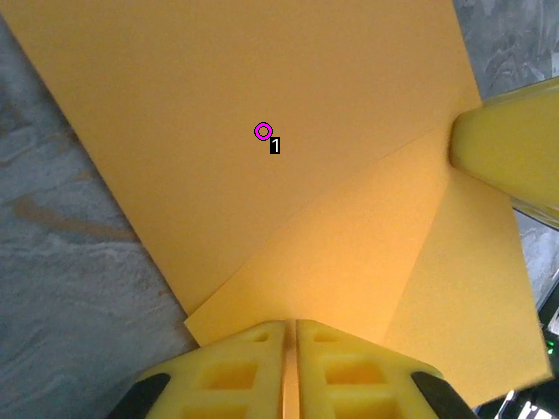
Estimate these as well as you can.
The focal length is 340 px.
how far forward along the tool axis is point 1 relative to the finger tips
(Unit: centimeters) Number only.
0.5
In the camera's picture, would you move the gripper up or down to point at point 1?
up
